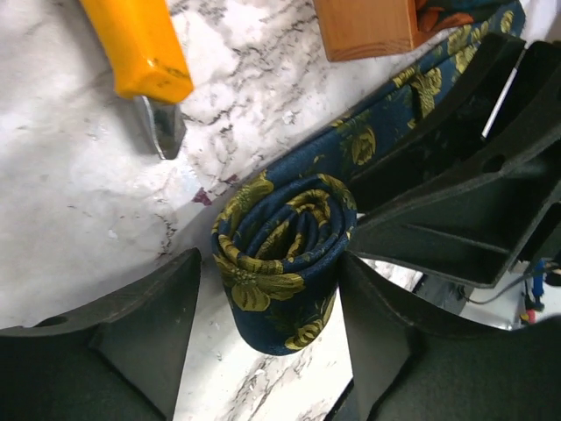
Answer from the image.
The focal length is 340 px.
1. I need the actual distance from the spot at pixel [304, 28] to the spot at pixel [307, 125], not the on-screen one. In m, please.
0.047
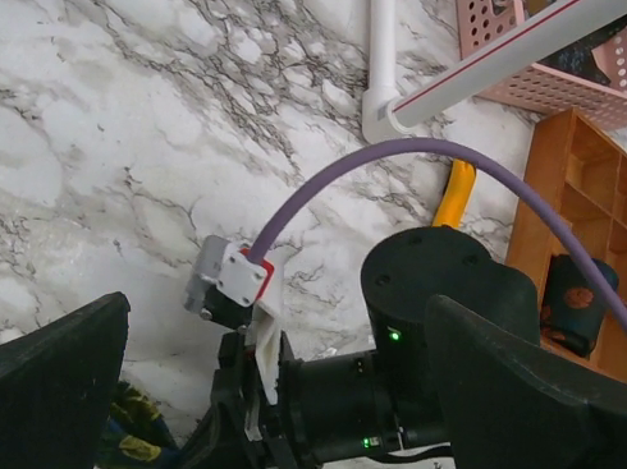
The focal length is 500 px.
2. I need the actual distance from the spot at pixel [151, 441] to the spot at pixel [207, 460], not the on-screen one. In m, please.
0.056
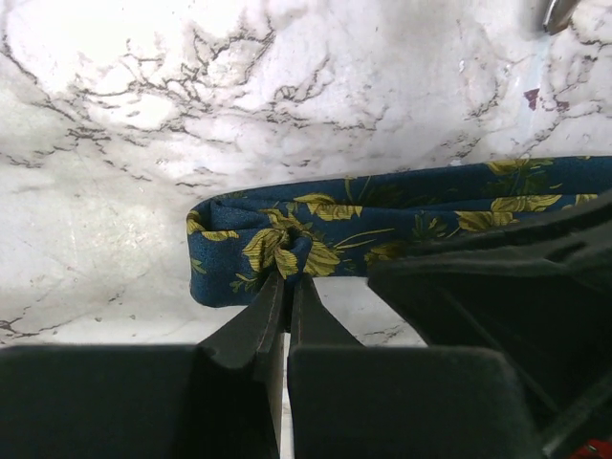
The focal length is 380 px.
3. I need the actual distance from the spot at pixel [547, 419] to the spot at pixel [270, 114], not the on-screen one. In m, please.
0.141
